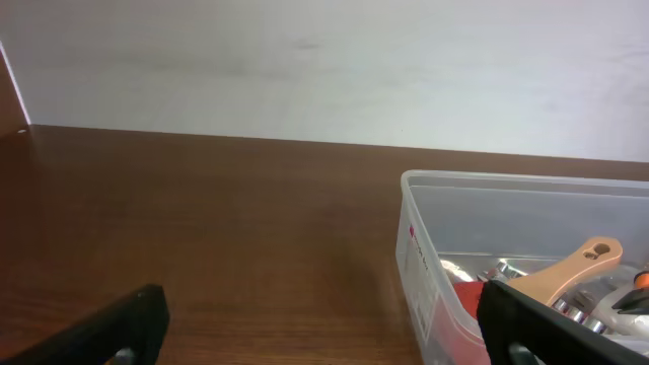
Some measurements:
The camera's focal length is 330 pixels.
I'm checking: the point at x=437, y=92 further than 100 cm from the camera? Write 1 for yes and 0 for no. 0
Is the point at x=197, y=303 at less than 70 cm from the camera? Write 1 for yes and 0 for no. 1
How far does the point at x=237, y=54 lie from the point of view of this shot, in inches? Approximately 21.9 in.
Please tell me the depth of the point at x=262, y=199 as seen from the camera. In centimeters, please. Looks like 45.4 cm.
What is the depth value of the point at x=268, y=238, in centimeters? Roughly 38.3 cm.
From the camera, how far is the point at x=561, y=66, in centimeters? Depth: 55.5 cm.
